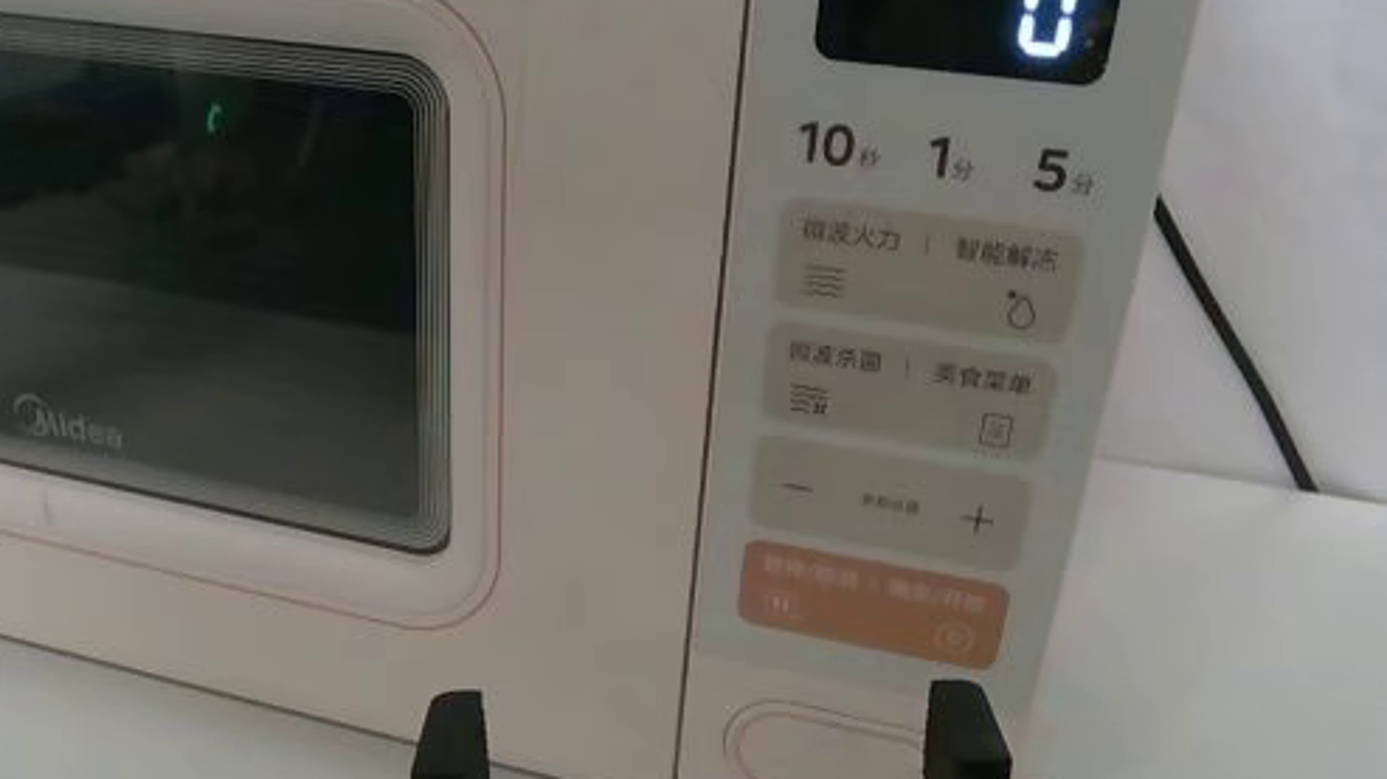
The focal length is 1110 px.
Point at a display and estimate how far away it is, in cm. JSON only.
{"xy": [915, 1], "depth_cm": 20.4}
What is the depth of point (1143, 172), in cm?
20.5
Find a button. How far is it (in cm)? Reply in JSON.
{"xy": [839, 493], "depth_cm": 24.3}
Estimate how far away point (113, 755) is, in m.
0.314
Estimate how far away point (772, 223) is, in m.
0.226
